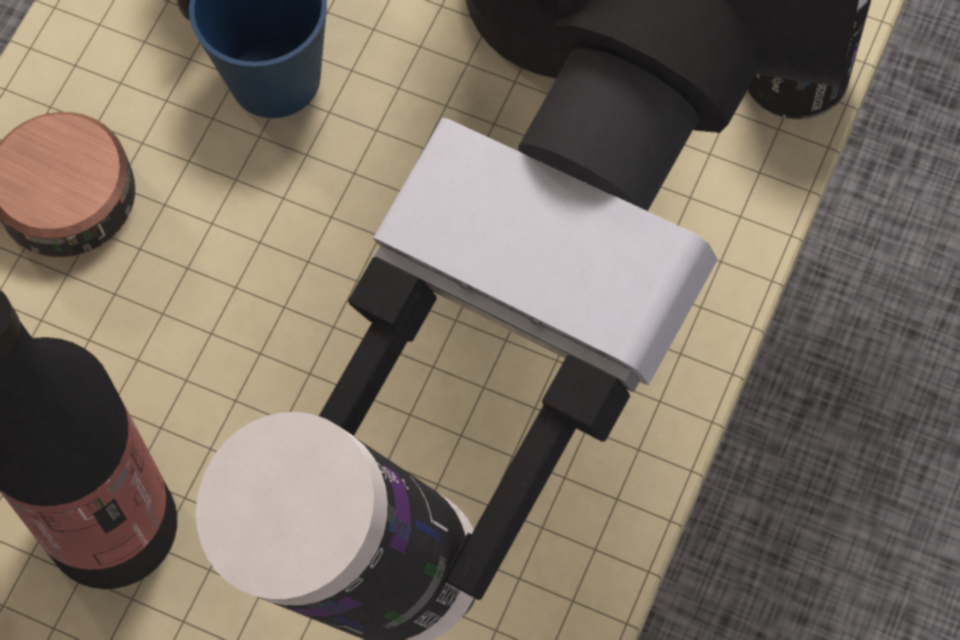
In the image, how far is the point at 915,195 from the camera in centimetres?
197.9

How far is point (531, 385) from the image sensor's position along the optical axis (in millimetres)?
1189

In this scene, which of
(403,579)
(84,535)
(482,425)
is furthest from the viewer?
(482,425)

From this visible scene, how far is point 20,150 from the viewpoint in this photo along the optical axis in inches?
48.04

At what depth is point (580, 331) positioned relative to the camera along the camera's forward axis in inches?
31.17

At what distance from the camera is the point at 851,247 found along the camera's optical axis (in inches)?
77.11

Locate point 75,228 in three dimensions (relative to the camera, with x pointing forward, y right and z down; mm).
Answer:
(1201, -239, -54)

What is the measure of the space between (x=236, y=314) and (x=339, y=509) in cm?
51.4

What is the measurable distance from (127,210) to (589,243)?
0.50 meters

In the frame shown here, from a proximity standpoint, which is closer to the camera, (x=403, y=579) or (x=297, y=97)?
(x=403, y=579)

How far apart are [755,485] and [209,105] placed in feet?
2.57

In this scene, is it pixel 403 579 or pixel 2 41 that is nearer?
pixel 403 579

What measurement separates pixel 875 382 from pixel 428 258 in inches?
45.50

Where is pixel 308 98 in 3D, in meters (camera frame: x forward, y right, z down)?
(1.259, -0.106, -0.137)

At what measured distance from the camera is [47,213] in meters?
1.20

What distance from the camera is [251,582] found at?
713 millimetres

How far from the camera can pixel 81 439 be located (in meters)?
0.97
